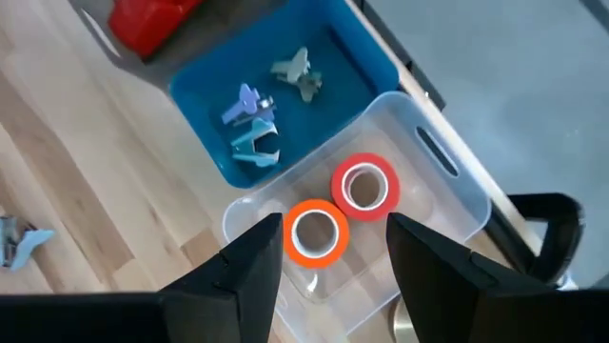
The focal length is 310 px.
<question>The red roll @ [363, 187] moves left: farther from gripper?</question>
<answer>nope</answer>
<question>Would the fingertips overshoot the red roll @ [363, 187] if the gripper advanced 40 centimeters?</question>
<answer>yep</answer>
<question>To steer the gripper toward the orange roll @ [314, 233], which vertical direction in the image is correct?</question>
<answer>down</answer>
